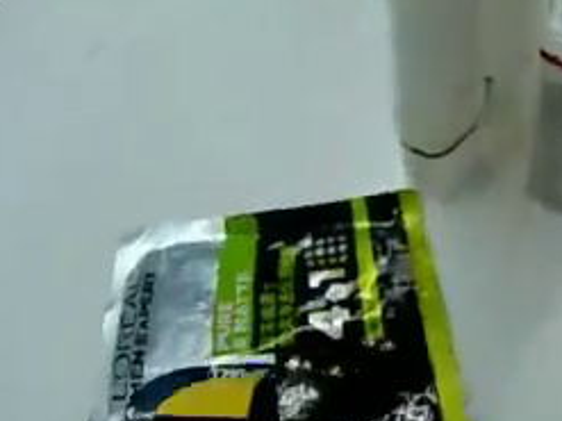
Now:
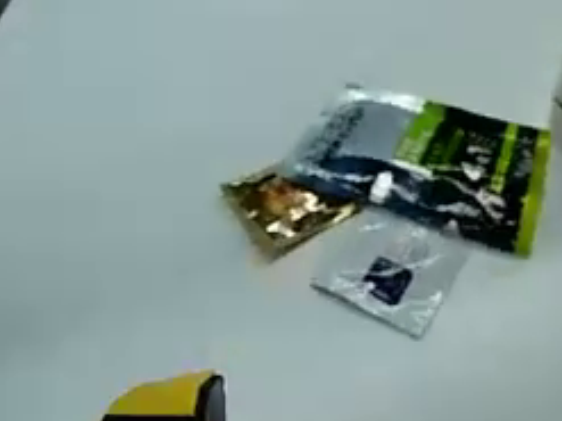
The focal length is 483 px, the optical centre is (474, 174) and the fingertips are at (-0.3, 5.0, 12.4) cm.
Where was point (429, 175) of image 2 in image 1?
[272, 362]
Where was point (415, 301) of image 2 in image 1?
out of view
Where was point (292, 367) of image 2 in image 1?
out of view
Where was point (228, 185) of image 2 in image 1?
out of view
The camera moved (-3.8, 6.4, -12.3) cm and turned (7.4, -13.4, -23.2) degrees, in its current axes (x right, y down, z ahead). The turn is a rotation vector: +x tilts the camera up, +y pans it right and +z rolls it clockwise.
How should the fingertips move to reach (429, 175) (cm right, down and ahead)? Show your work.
Match in image 1: (272, 362)
Lens distortion: large, but it has little effect on this depth
With the camera's turn undone = (272, 362) rotated by (-7.4, 13.4, 23.2) degrees = (320, 345)
Parallax in y = 345 - 175 = 170 px
Pixels from centre = 345 - 174 = 171 px
Depth = (focal length × move down - pixels from centre × move ahead) / parallax = (483 × 6.4 - 171 × (-12.3)) / 170 = (3091.2 - (-2103.3)) / 170 = 5194.5 / 170 = 30.6 cm
Right of the camera = (x - centre x) × depth / focal length = (429 - 474) × 30.6 / 483 = -2.9 cm
Down from the camera = (y - centre y) × depth / focal length = (175 - 174) × 30.6 / 483 = 0.1 cm
Offset = (right, down, depth) - fingertips = (-2.9, 0.1, 30.6) - (-0.3, 5.0, 12.4) = (-2.6, -4.9, 18.2) cm
Is that point where the fingertips would close? no
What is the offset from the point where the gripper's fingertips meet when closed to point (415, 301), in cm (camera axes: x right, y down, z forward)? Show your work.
Match in image 1: out of view, so can't triangulate
Estimated depth ≈ 23.3 cm
Right of the camera ≈ -2.9 cm
Down from the camera ≈ 6.3 cm
Offset = (right, down, depth) - fingertips = (-2.9, 6.3, 23.3) - (-0.3, 5.0, 12.4) = (-2.6, 1.3, 10.9) cm
Is that point where the fingertips would close? no
